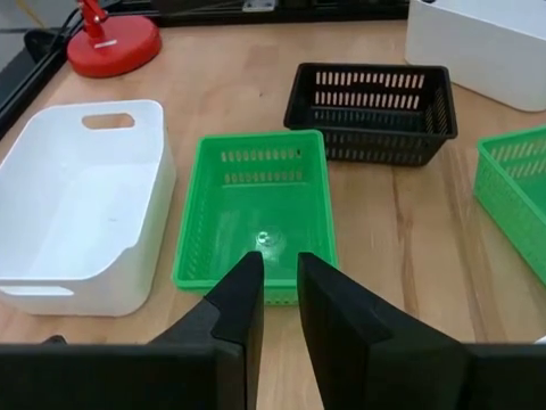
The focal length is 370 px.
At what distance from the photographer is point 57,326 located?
0.992ft

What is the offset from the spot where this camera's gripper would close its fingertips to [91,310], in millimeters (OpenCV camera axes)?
(-150, 66, 179)

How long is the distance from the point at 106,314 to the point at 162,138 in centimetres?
16.8

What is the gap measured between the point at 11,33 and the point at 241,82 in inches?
116.99

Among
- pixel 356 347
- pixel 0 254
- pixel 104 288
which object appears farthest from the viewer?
pixel 0 254

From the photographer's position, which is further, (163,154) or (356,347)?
(163,154)

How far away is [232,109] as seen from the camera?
474 millimetres

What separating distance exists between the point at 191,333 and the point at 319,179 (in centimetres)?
27.0

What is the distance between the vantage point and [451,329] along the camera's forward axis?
292 millimetres

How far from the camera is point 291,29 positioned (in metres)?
0.597

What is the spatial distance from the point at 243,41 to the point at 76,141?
0.322 meters

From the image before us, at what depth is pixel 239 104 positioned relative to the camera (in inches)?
18.97

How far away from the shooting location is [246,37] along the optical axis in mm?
592

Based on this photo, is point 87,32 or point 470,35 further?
point 87,32

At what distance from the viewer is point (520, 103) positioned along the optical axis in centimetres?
43.6

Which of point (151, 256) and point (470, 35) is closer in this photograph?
point (151, 256)

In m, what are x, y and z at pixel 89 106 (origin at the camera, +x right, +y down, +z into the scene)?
(-0.188, -0.101, 0.363)

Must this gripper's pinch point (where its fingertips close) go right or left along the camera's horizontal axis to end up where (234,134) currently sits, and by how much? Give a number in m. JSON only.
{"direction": "left", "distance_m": 0.038}

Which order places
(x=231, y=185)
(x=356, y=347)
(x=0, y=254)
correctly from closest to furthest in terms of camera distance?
(x=356, y=347)
(x=0, y=254)
(x=231, y=185)

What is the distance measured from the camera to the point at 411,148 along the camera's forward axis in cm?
36.2

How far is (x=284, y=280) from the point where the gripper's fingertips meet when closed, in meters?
0.157

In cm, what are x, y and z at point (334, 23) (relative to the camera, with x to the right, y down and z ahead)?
(9.8, -29.0, 59.9)

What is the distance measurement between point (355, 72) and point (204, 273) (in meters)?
0.282

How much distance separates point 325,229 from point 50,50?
55.5 centimetres

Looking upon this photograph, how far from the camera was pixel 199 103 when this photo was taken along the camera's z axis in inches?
19.28

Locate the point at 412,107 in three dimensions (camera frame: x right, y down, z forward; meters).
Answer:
(0.158, -0.111, 0.434)

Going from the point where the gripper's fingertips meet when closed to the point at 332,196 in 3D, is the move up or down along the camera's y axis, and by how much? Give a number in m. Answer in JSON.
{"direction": "up", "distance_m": 0.029}
